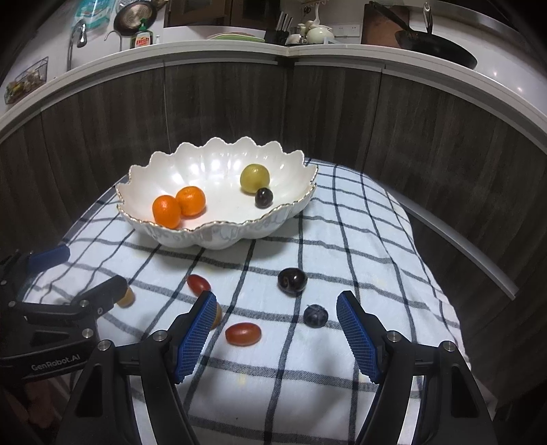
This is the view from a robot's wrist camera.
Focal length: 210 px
Operator: For which would a laser rangefinder at the camera measure a shorter light flight time: the dark cherry at (291, 280) or the yellow-green round fruit at (255, 176)?
Robot: the dark cherry
Operator: If something moved straight from the lens to each object at the same pace, which trip, to the dark cherry at (291, 280) or the yellow-green round fruit at (255, 176), would be slower?
Robot: the yellow-green round fruit
